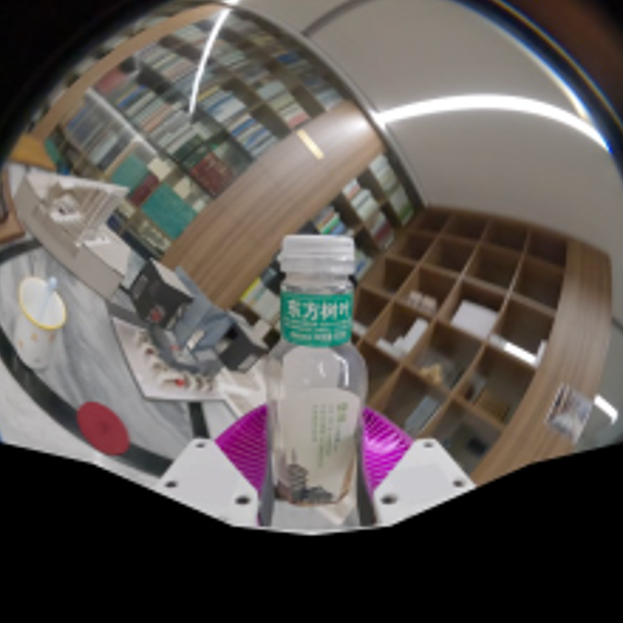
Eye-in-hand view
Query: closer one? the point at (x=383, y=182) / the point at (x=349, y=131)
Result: The point at (x=349, y=131)
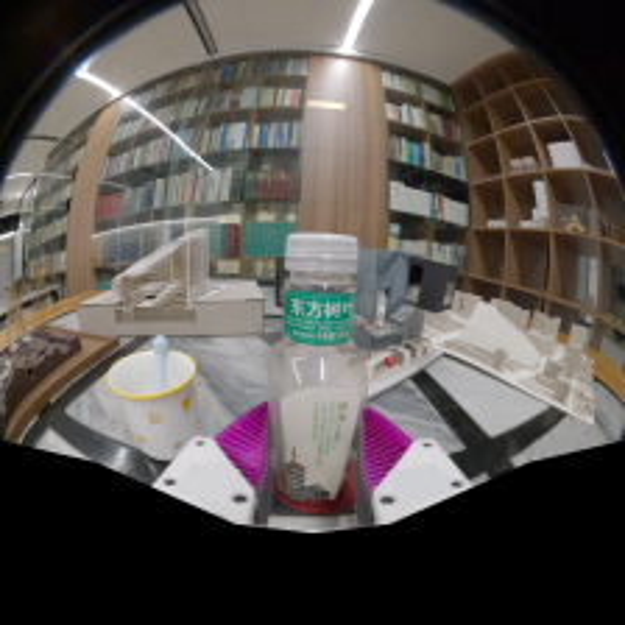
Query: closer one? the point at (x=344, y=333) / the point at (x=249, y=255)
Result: The point at (x=344, y=333)
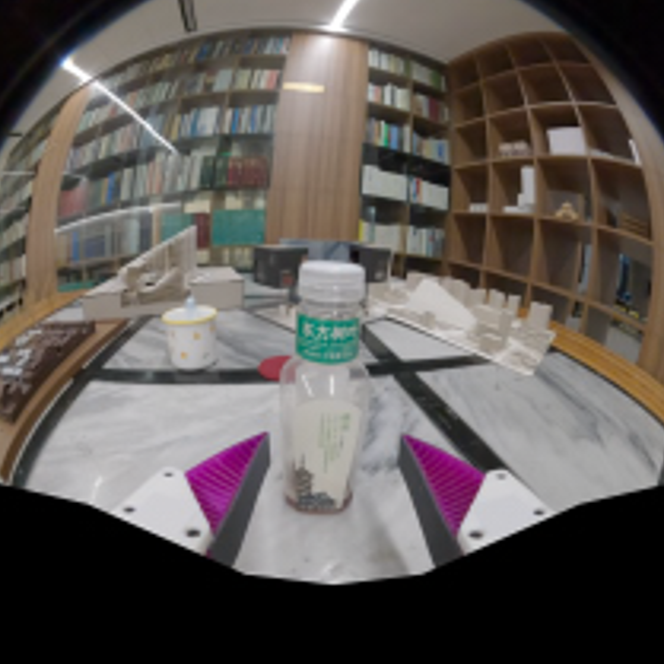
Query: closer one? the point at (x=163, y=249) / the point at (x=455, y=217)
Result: The point at (x=163, y=249)
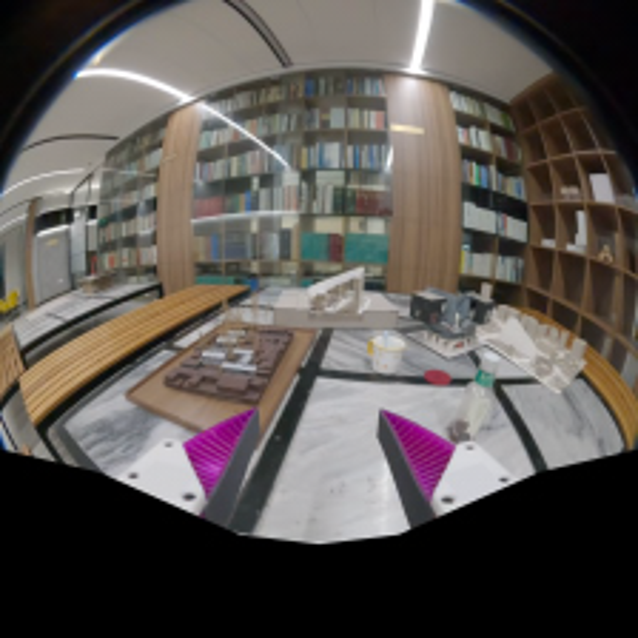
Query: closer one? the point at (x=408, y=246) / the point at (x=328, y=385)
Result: The point at (x=328, y=385)
